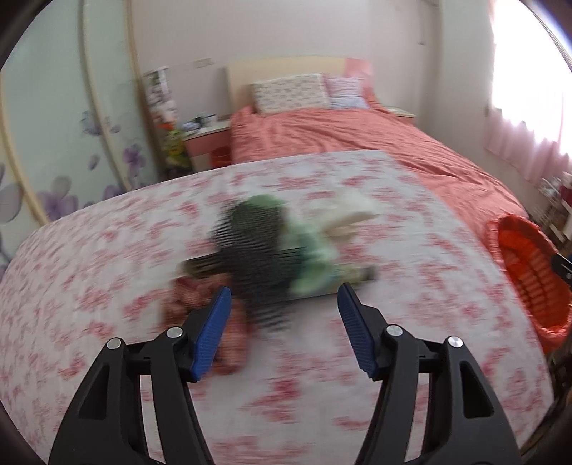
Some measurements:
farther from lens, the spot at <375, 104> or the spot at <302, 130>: spot at <375, 104>
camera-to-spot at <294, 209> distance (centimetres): 30.3
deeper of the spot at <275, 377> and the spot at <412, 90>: spot at <412, 90>
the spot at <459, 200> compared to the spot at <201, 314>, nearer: spot at <201, 314>
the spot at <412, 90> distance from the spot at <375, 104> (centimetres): 92.8
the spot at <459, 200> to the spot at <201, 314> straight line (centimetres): 98.7
